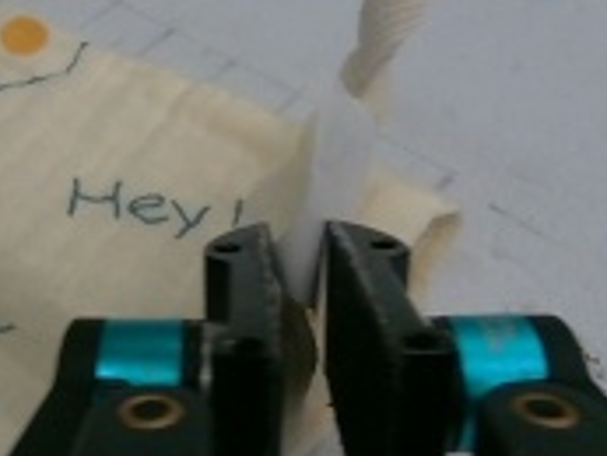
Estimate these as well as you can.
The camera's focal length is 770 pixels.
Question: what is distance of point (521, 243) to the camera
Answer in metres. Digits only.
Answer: 0.149

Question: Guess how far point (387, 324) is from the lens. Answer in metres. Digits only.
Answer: 0.077

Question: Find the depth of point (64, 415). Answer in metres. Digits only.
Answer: 0.072

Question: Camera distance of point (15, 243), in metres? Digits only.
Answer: 0.139

